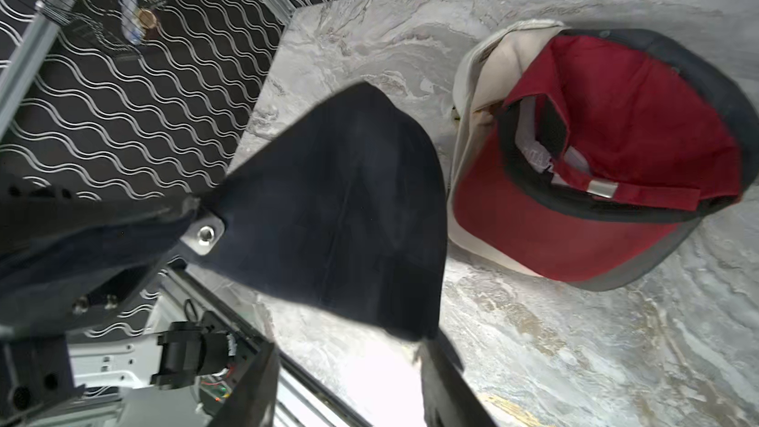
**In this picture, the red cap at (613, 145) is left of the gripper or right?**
right

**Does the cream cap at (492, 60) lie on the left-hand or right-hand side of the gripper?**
right

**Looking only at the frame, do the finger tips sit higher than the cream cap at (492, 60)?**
no

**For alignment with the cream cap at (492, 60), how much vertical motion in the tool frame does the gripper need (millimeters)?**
up by 51 mm

